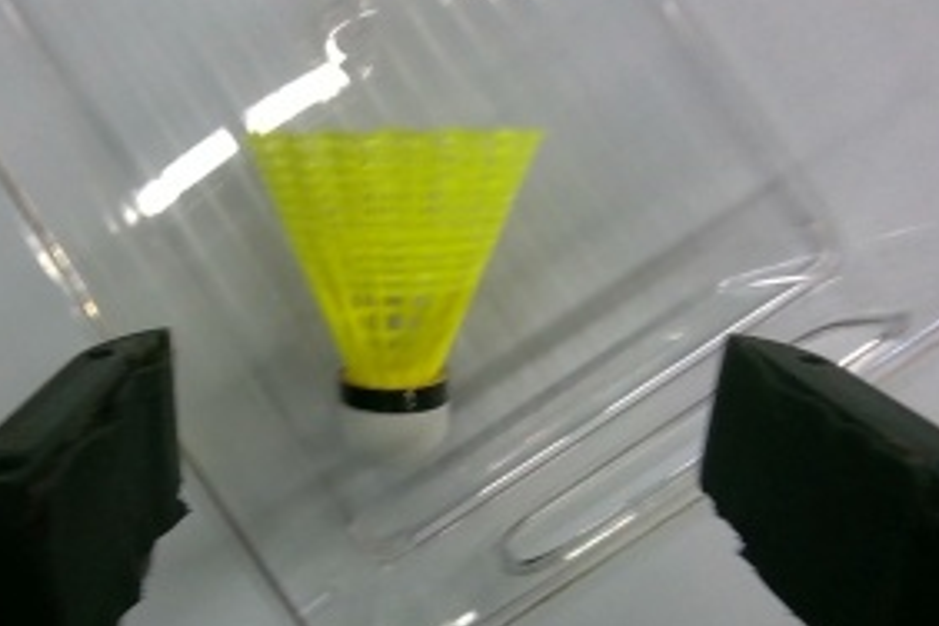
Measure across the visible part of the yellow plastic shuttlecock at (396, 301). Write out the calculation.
Actual size ≈ 7.0 cm
Opposite edges: (396, 131), (396, 457)
Size in the image = 457 - 131 = 326 px
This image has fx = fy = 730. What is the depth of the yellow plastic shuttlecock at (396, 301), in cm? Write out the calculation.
Distance = focal length · actual size / size in the image = 730 · 7.0 / 326 = 15.7 cm
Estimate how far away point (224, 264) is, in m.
0.196
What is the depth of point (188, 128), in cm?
19.5
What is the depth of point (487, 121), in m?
0.193
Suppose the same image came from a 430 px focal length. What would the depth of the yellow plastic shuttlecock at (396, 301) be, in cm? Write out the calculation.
Distance = focal length · actual size / size in the image = 430 · 7.0 / 326 = 9.2 cm
